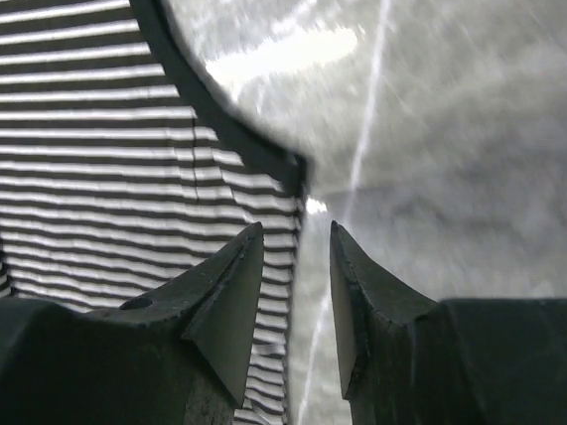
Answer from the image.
Estimate how much forward motion is left before the fingertips come level with the striped fabric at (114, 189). In centimeters, please. Just the number.
4.8
How much lateral travel brings the tool tip in line with the striped fabric, in centimeters? Just the number. Positive means right.
-9.8
